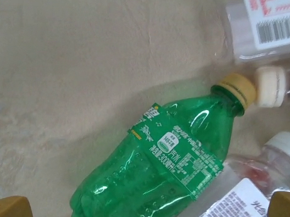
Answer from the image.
Does the pink-and-white labelled bottle at [286, 9] lie left or right of the jaws? -> Right.
Robot, how far forward along the gripper's pointing direction is the pink-and-white labelled bottle at [286, 9] from your fingertips? -> 4.3 in.
Please report the up or down distance, in the wrist camera image, between the gripper's pointing line and the pink-and-white labelled bottle at [286, 9]. -> Move 2.5 in up.
